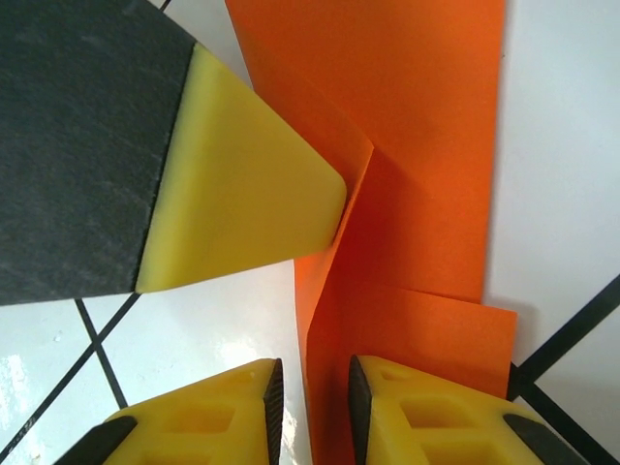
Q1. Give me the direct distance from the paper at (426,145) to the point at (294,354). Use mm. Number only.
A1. 67

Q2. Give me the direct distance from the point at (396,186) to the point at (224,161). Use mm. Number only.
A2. 57

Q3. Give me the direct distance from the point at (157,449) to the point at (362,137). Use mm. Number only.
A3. 88

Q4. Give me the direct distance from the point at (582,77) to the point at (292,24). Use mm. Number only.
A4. 90

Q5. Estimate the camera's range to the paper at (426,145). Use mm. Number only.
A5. 100

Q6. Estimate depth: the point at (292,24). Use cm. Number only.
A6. 13.2

